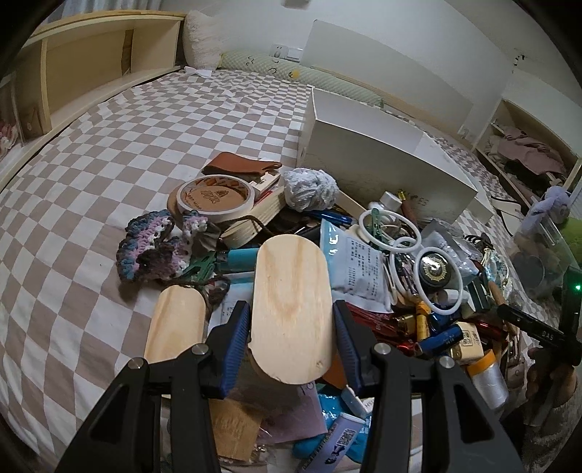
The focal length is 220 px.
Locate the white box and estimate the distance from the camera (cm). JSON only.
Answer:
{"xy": [382, 164], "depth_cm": 26.8}

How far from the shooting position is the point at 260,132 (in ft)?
1.42

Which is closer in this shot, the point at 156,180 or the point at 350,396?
the point at 350,396

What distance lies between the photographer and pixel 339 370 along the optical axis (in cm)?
15.2

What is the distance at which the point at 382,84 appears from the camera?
3.140 feet

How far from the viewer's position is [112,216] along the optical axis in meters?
0.19

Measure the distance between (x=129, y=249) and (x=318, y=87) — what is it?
112.1 cm

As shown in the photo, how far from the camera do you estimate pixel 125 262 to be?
0.14 m

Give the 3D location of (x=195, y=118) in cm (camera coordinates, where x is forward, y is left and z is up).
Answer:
(40.5, 20.7, 29.2)

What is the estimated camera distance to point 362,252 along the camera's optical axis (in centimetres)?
19.2

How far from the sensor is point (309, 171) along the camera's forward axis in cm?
22.5

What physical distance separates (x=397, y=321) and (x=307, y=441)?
138mm

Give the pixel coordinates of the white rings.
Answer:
[404,233]

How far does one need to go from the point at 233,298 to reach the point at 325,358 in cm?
8.8

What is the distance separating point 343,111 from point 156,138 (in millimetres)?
398

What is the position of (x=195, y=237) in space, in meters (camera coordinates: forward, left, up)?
(0.180, 0.080, 0.011)

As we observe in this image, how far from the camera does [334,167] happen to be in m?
0.28

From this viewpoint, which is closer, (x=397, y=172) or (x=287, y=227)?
(x=287, y=227)

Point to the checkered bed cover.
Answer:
(91, 175)

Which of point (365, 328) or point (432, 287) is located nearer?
point (365, 328)
